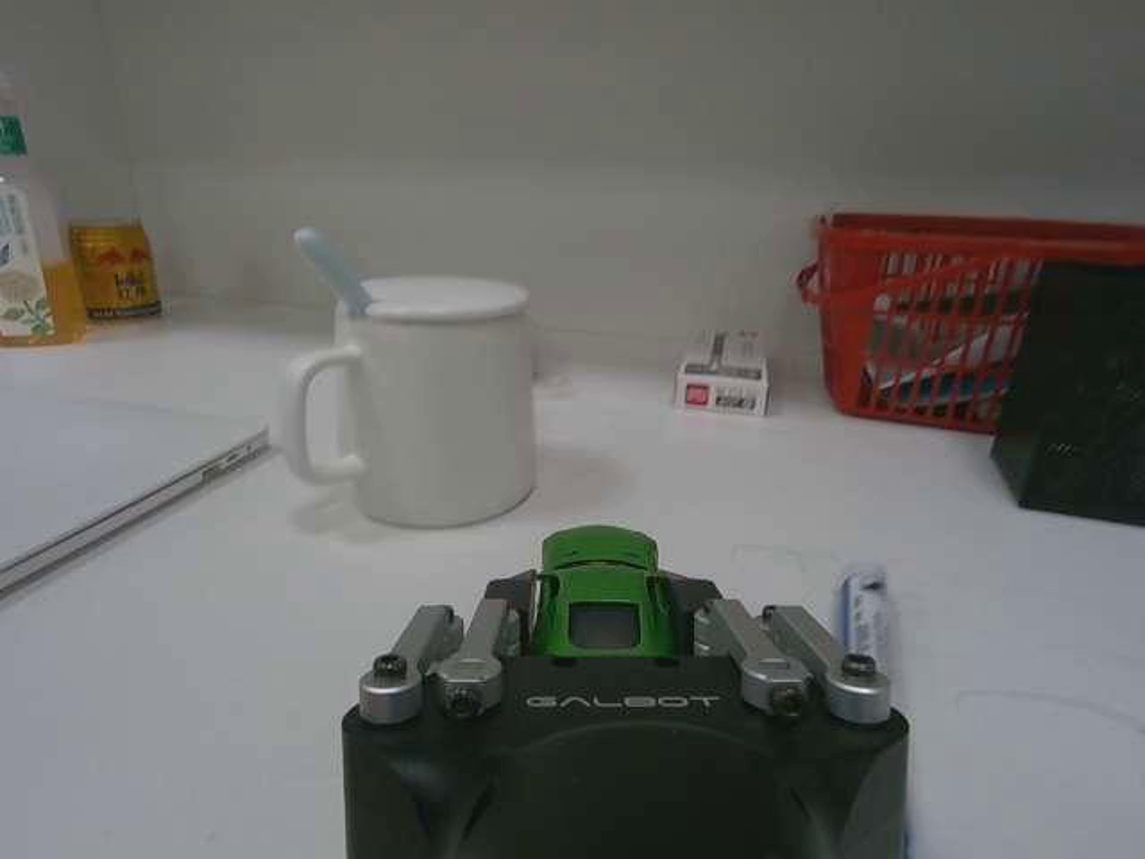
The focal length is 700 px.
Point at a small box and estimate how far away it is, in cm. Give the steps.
Position in the image: (721, 376)
Opposite edges: (681, 367), (766, 374)
Span in pixels = √((766 - 681)² + (374 - 367)²) = 85 px
Actual span ≈ 5.5 cm
Depth = focal length · actual span / span in pixels = 700 · 5.5 / 85 = 45.3 cm
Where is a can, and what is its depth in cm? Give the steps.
Position in the image: (110, 249)
Opposite edges: (106, 222), (123, 317)
Span in pixels = √((123 - 106)² + (317 - 222)²) = 97 px
Actual span ≈ 8.4 cm
Depth = focal length · actual span / span in pixels = 700 · 8.4 / 97 = 60.6 cm
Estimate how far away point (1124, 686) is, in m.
0.221
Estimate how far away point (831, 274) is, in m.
0.424
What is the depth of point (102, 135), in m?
0.715
